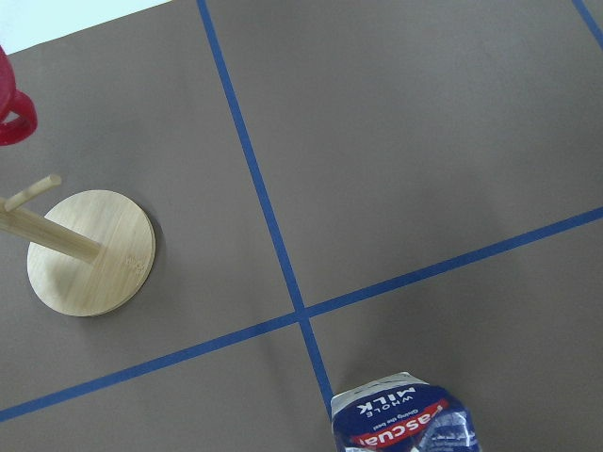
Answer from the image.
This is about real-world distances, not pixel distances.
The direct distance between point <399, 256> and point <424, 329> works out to 7 centimeters.
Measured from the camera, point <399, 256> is 43 centimeters away.
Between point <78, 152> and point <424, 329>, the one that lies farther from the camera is point <78, 152>.
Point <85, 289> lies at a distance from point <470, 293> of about 38 centimeters.
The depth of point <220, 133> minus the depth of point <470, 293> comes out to 6 centimeters.
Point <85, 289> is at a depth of 43 centimeters.
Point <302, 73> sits 49 centimeters from the camera.
